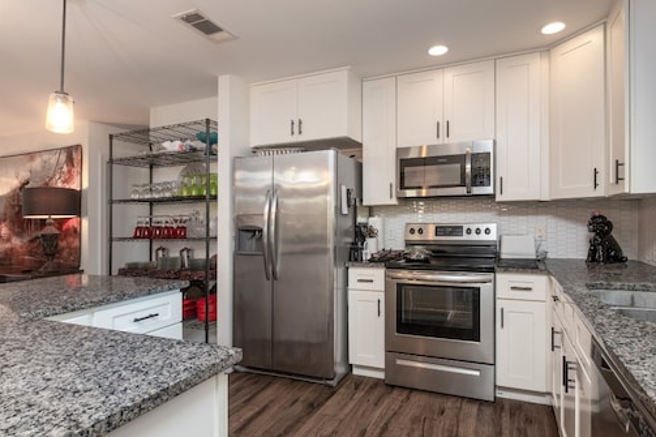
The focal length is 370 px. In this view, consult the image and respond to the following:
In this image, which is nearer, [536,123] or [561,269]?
[561,269]

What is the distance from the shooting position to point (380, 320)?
2704mm

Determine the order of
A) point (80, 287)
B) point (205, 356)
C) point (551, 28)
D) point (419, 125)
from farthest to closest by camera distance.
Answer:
point (419, 125) → point (551, 28) → point (80, 287) → point (205, 356)

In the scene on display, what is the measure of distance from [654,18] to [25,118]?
18.4 ft

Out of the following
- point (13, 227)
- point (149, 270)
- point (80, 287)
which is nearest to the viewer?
point (80, 287)

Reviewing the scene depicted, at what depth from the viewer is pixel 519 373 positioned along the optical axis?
7.43 feet

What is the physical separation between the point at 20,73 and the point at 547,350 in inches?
172

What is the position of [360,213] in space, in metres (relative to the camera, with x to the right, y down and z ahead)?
(0.30, -0.04, 3.24)

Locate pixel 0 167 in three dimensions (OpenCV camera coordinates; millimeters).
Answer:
(-4201, -652, 5187)

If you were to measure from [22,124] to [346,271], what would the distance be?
441 cm

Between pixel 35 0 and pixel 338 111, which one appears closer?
pixel 35 0

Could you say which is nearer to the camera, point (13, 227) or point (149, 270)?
point (149, 270)

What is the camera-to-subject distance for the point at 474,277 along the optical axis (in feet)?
7.66

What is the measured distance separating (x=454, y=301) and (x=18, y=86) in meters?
4.02

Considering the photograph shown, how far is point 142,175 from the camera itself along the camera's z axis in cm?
451

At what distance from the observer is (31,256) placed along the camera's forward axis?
4.90m

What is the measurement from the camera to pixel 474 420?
2119 mm

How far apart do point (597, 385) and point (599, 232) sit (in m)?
1.67

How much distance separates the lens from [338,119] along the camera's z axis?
289 cm

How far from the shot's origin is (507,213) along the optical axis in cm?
285

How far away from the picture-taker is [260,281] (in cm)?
293

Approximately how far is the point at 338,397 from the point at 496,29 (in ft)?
8.56

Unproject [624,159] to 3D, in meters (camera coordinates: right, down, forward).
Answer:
(1.54, -0.31, 1.82)
